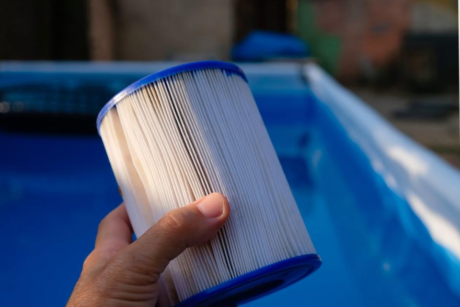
1. At what distance from the camera does the blue plastic end cap seen at (167,74) appear? I need it in millimetres. Number only.
468
2. I need to know if the spot at (174,99) is closer than 300 mm to the camera.
no
3. Quick one: depth of the spot at (149,199)? I need it in millimetres. Number only.
482
4. Tell me how far into the scene the spot at (271,177) sits, measured from the camera. I need it in millimetres. Number only.
485
